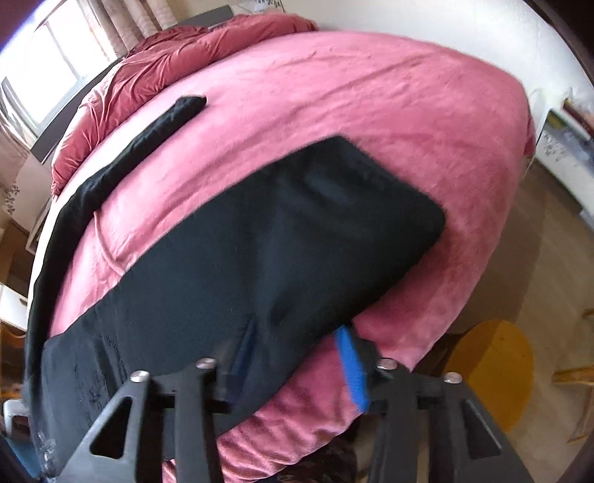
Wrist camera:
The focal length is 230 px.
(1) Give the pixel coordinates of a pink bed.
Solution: (371, 112)
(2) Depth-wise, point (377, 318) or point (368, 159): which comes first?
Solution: Point (377, 318).
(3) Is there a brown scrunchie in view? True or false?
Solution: False.
